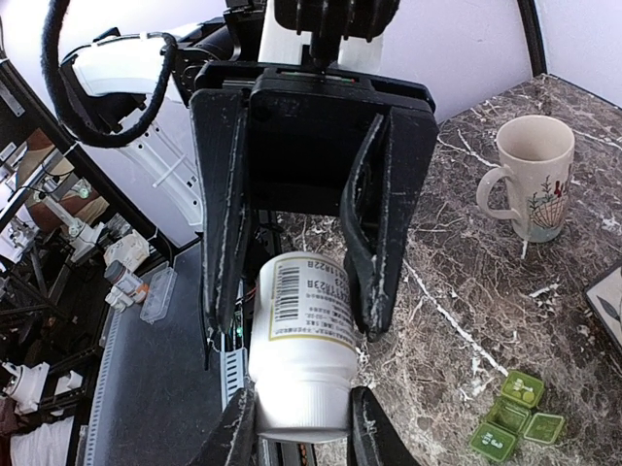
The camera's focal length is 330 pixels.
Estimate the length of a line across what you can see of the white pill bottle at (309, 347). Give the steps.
True span: about 3.1 cm
Opposite edges: (250, 347), (355, 347)
Apparent span = 355 - 250 = 105 px
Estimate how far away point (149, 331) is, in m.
0.622
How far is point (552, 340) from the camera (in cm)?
27.3
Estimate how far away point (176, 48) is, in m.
0.208
